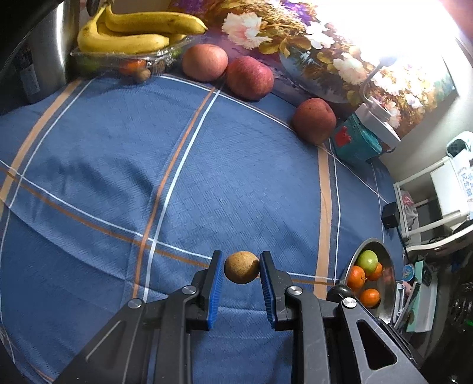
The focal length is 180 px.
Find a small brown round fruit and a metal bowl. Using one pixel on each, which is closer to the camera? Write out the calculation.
Small brown round fruit: pixel (242, 265), depth ≈ 11.8 cm
Metal bowl: pixel (385, 284), depth ≈ 26.3 cm
Compare the depths: 11.8 < 26.3
Closer: small brown round fruit
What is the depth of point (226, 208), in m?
0.185
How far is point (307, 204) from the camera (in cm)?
23.3
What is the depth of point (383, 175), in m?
0.434
